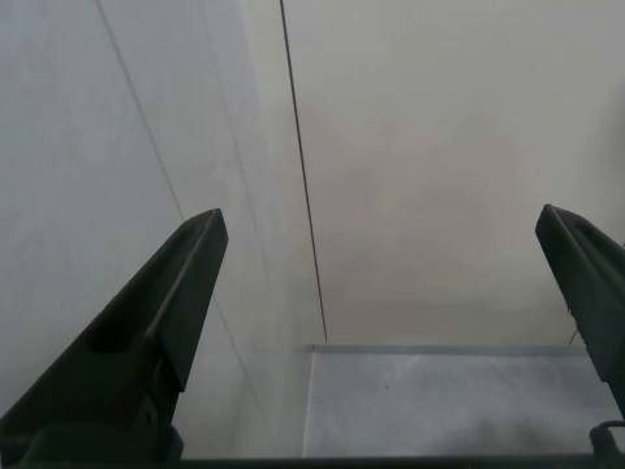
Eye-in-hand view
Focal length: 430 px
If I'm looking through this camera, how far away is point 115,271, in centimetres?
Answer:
Point 115,271 sits about 18.8 centimetres away.
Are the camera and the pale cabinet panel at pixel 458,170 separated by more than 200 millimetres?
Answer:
Yes
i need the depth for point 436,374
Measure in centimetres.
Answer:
It's roughly 73.9 centimetres from the lens.
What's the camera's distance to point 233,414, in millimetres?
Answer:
345 millimetres from the camera.
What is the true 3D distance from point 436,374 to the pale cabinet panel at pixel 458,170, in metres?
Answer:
I get 0.423 metres.
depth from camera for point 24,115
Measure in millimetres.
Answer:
Depth: 142 millimetres.
